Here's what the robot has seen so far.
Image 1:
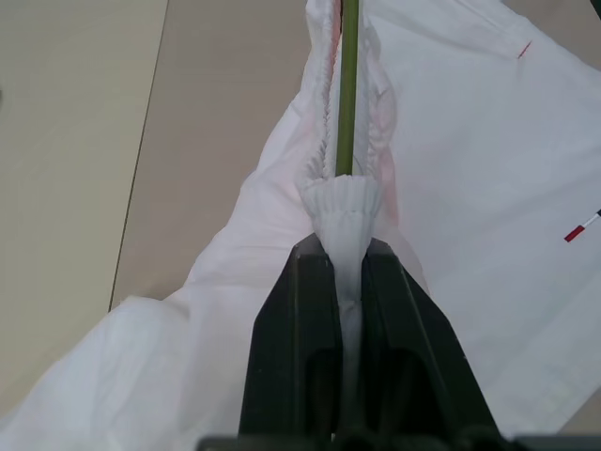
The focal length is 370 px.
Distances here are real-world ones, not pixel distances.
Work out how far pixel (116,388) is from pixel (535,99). Pixel (116,388) and pixel (535,99) sit about 34.6 cm from each other.
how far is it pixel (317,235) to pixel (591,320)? Pixel (317,235) and pixel (591,320) sit about 20.8 cm from each other.
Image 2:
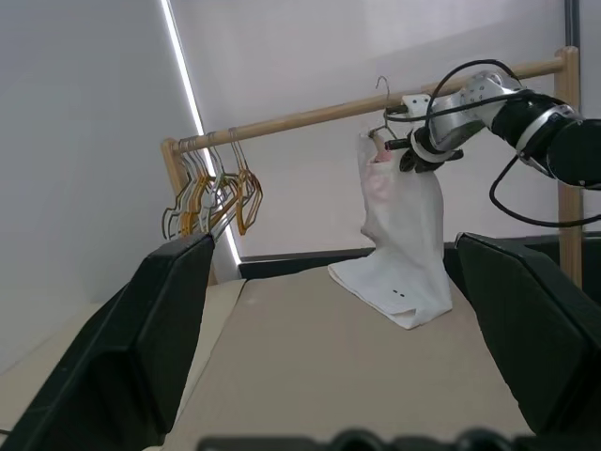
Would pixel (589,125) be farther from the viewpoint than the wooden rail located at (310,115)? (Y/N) N
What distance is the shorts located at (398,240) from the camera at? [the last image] The camera depth at the shorts located at (398,240) is 66.5 cm.
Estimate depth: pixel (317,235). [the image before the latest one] Pixel (317,235) is at a depth of 7.8 cm.
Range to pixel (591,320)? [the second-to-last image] From where the picture was taken, pixel (591,320) is about 20.2 cm away.
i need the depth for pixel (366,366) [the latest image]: Relative to the camera, pixel (366,366) sits at a depth of 45.2 cm.
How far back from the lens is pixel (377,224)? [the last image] The image puts pixel (377,224) at a depth of 70.7 cm.
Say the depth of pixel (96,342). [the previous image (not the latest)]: The range from the camera to pixel (96,342) is 25.6 cm.
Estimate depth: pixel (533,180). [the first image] By my estimate, pixel (533,180) is 23.6 cm from the camera.
